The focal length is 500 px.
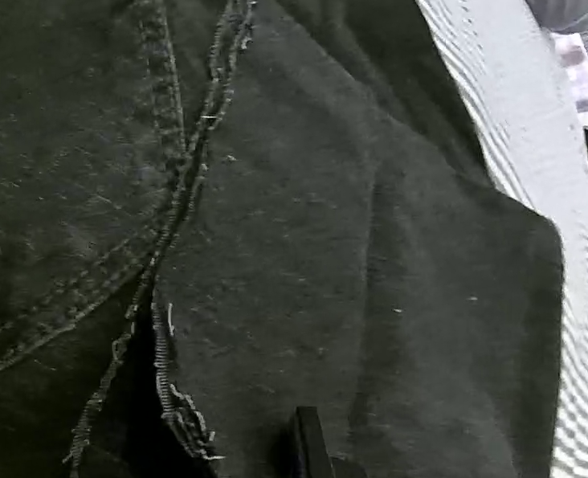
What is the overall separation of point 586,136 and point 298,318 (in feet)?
7.337

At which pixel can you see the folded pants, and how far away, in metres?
(61,148), 0.092 metres

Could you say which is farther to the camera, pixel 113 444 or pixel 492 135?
pixel 492 135

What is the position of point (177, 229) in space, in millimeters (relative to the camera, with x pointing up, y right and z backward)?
(2, -26, -109)

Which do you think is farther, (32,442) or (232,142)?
(232,142)

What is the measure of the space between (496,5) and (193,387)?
0.657 m

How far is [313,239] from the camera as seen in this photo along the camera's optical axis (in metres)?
0.141

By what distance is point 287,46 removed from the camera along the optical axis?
154mm

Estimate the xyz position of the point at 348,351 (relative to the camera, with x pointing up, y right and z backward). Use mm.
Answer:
(-33, 16, -142)

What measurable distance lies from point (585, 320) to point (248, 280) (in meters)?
0.533

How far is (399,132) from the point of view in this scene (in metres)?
0.201

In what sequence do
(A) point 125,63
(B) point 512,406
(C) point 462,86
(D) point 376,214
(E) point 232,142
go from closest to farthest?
(A) point 125,63
(E) point 232,142
(D) point 376,214
(B) point 512,406
(C) point 462,86

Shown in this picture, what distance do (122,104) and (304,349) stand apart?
7.7cm

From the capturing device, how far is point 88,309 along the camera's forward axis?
0.298 feet

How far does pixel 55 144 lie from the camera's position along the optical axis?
91 millimetres

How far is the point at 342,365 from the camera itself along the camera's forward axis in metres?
0.139

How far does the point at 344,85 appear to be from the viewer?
17.5cm

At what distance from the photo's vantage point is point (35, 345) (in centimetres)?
8.3
